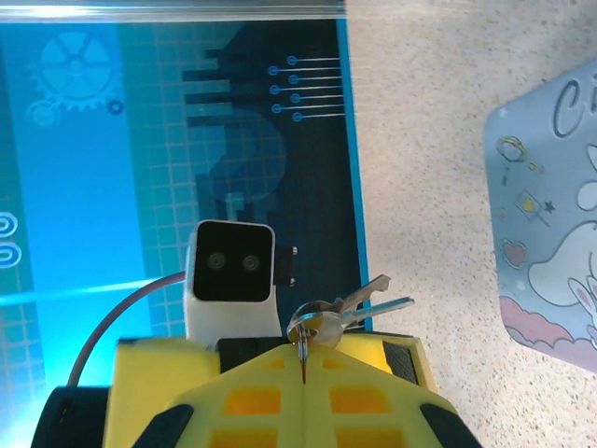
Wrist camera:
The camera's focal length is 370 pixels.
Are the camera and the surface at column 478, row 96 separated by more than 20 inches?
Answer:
no
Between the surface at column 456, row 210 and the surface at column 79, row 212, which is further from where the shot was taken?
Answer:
the surface at column 79, row 212
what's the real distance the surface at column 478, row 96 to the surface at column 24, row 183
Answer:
around 28.4 inches
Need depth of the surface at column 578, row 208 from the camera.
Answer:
around 6.1 inches
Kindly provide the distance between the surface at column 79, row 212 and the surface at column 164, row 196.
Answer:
around 6.0 inches
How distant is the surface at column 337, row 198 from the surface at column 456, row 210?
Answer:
around 14.7 inches
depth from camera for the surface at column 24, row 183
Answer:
around 25.2 inches
